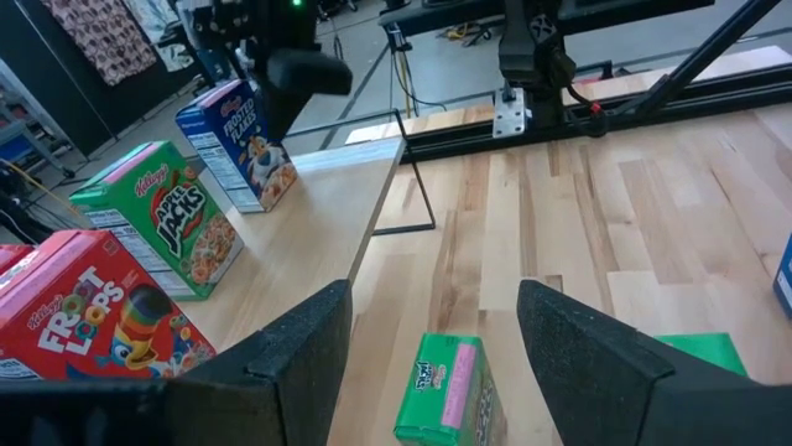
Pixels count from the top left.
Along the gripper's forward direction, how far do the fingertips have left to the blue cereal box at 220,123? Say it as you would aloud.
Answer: Thirty centimetres
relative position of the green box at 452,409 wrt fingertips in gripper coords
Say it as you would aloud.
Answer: Two centimetres to the right, twelve centimetres down and eight centimetres forward
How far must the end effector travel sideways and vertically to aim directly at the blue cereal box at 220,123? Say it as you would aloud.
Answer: Eighteen centimetres to the left and two centimetres up
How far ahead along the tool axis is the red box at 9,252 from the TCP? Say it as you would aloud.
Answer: Twelve centimetres
